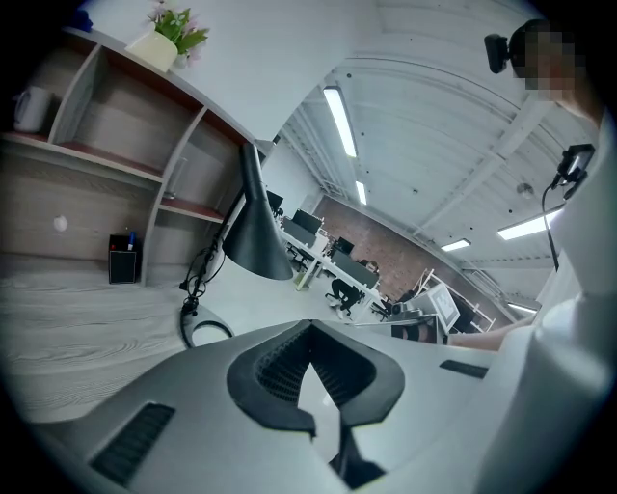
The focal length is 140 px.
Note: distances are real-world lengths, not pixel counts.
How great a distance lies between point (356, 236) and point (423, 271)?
93.91 inches

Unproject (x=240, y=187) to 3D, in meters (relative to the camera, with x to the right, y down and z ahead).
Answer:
(-0.244, -0.228, 0.489)

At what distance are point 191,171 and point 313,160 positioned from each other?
4152mm

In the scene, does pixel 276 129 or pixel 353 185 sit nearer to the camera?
pixel 276 129

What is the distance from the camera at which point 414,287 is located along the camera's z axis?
3.812m

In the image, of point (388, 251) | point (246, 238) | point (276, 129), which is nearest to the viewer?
point (246, 238)

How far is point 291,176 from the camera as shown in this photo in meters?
3.988

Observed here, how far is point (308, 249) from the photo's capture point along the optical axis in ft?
8.374

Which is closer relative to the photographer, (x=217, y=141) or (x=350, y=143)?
(x=217, y=141)

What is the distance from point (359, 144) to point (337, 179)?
172.4cm

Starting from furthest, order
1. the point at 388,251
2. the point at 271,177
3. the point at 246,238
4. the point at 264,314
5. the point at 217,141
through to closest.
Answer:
the point at 388,251 > the point at 271,177 > the point at 264,314 > the point at 217,141 > the point at 246,238

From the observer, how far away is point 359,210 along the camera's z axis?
4580 millimetres

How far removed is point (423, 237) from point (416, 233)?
26.2 cm

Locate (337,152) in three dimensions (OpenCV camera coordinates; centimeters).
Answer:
(69.4, -215.5, 288.4)

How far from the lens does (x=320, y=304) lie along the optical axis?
8.466 feet

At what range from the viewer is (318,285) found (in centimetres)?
348.7

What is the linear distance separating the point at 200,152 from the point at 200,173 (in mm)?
71

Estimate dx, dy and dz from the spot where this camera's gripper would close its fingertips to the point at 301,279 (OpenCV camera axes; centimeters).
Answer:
(-11.5, 52.9, 268.7)

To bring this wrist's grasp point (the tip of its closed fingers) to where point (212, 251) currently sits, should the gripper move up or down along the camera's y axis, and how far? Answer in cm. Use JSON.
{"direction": "up", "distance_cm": 4.8}

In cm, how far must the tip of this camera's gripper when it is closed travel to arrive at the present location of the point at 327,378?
4.6

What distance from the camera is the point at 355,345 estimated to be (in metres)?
0.067

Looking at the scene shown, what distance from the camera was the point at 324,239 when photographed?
2577 millimetres

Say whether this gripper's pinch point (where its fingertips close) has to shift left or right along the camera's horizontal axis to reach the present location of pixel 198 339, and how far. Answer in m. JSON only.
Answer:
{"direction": "left", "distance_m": 0.308}

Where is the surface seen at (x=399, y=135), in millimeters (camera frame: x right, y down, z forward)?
(1352, -1662, 1601)

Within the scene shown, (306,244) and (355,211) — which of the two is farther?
(355,211)

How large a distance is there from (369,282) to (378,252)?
99.35 inches

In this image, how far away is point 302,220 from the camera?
109.07 inches
